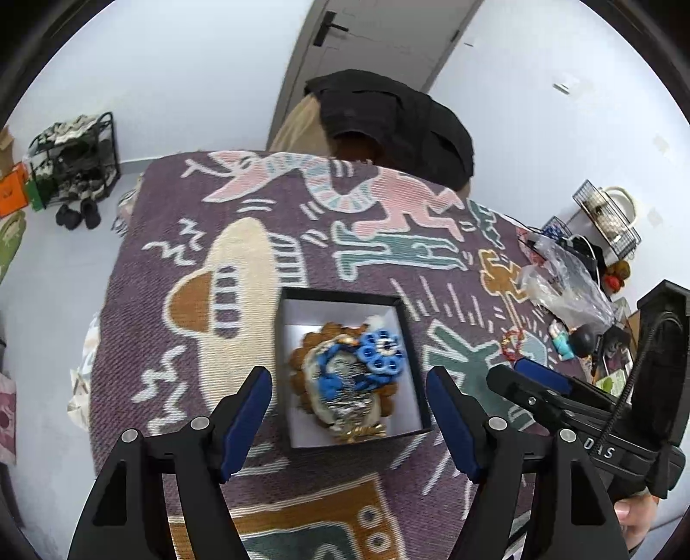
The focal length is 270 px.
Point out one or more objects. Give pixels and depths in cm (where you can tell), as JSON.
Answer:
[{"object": "shoe rack", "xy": [73, 168]}, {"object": "patterned purple cloth", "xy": [172, 241], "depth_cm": 23.2}, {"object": "black jewelry box", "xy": [340, 297], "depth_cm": 20.9}, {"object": "black garment", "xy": [388, 116], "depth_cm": 48.8}, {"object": "clear plastic bag", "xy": [565, 280]}]

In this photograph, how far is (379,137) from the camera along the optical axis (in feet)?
1.635

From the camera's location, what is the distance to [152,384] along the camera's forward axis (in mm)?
159

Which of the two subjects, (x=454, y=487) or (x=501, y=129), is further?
(x=501, y=129)

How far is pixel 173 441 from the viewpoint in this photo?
62 millimetres

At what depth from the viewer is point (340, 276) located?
289mm

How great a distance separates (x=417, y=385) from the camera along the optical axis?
0.190 metres

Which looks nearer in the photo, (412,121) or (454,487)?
(454,487)

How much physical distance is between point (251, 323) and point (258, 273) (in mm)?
57

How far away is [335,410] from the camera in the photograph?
0.598 ft

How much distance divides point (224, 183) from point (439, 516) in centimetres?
45.2

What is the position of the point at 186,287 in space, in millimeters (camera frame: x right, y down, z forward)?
(-149, -11, 215)

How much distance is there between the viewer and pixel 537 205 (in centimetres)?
82.4

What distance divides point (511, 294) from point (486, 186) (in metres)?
0.906

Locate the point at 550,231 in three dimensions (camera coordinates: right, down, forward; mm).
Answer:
(681, -229, 675)

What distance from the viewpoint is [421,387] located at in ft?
0.611

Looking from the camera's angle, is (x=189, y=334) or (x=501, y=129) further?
(x=501, y=129)

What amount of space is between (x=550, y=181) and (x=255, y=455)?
1.202 metres
